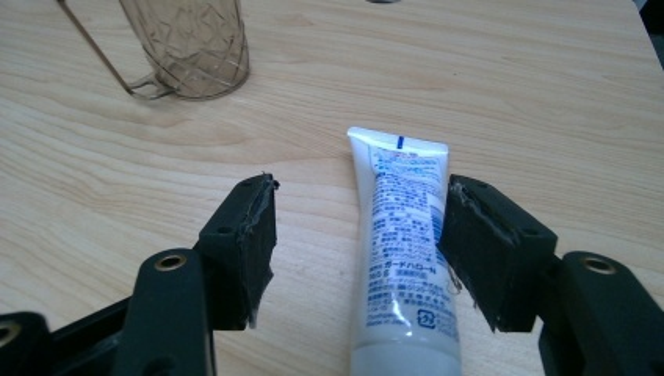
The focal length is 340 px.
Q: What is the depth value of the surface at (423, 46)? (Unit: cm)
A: 29.7
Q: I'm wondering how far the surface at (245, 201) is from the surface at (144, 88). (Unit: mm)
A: 226
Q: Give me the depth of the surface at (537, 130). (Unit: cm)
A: 22.9
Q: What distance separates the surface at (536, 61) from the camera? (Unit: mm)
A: 281
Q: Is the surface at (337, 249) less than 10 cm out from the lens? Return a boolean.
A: false
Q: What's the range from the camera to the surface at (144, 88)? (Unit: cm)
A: 25.7
